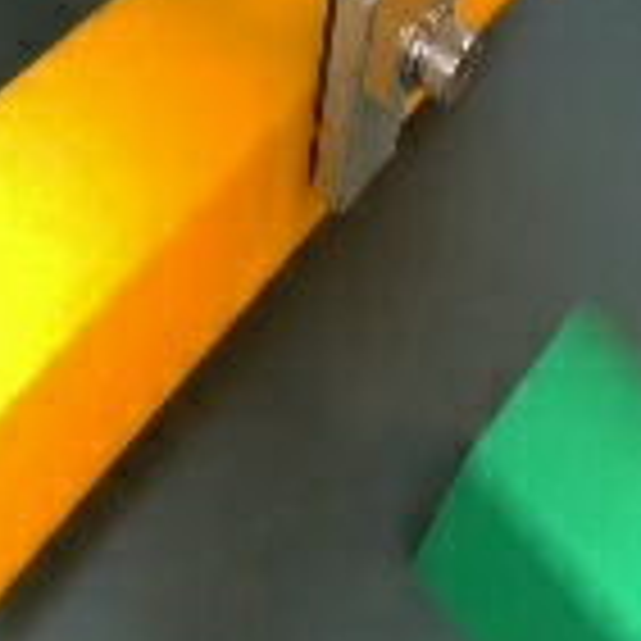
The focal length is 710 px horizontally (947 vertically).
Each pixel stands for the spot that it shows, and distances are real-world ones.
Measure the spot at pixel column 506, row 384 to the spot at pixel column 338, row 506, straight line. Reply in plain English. The estimated distance from the spot at pixel column 338, row 506 to the spot at pixel column 506, row 384 is 4.9 cm.
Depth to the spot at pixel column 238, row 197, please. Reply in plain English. In camera coordinates, the spot at pixel column 238, row 197 has a depth of 12.6 cm.
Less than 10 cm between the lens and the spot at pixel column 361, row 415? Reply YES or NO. NO
